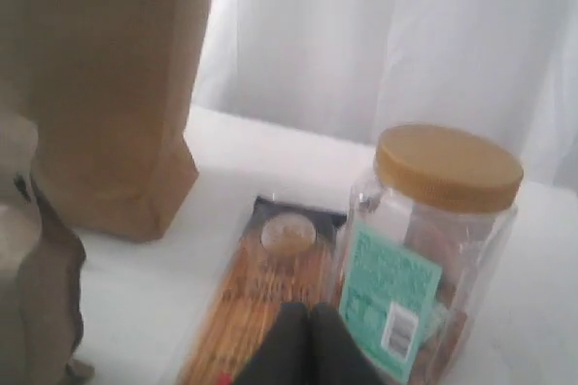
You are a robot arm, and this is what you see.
Query: Quick check: fingertips to the pouch at pixel (34,319), along the approach axis, how far? Reply in plain English.
Result: 12.5 centimetres forward.
Query: 10 centimetres forward along the gripper axis — would that still leave it short of the spaghetti packet at pixel (254,308)? Yes or no?
Result: Yes
Query: What is the distance that the fingertips are from the jar at pixel (438,250)? Reply in plain English.
Result: 19.2 centimetres.
Query: gripper has to go left to reach the pouch at pixel (34,319)? Yes or no?
Result: Yes
Query: The spaghetti packet at pixel (254,308), left of the hand or right of it? Reply in plain English.
Result: From what I can see, left.
